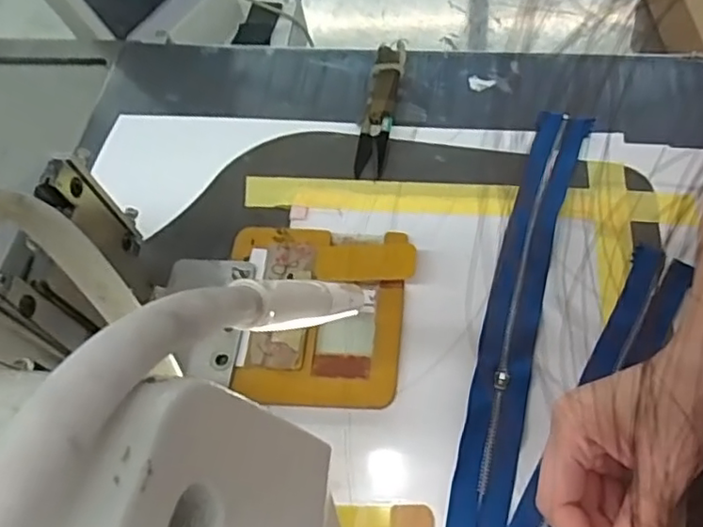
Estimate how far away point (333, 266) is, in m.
0.352
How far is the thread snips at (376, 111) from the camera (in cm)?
43.6
